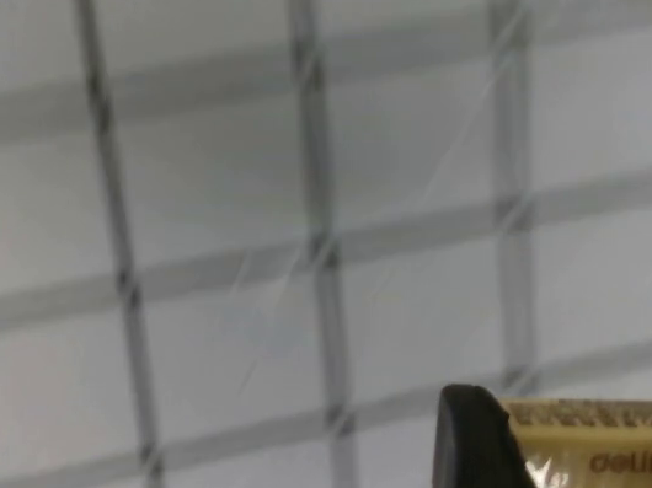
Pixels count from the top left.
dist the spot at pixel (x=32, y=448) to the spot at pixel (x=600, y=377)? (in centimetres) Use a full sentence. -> The distance from the spot at pixel (x=32, y=448) to the spot at pixel (x=600, y=377) is 14.7 centimetres.
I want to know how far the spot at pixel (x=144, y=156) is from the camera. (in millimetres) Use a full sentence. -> From where the picture was taken, the spot at pixel (x=144, y=156) is about 177 millimetres away.
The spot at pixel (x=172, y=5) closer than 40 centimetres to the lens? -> yes
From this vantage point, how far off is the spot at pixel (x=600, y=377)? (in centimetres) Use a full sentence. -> Seen from the camera, the spot at pixel (x=600, y=377) lies at a depth of 20.1 centimetres.
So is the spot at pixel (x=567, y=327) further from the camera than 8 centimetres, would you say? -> yes
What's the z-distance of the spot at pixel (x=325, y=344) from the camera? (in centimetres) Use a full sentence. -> The distance between the lens and the spot at pixel (x=325, y=344) is 18.9 centimetres.
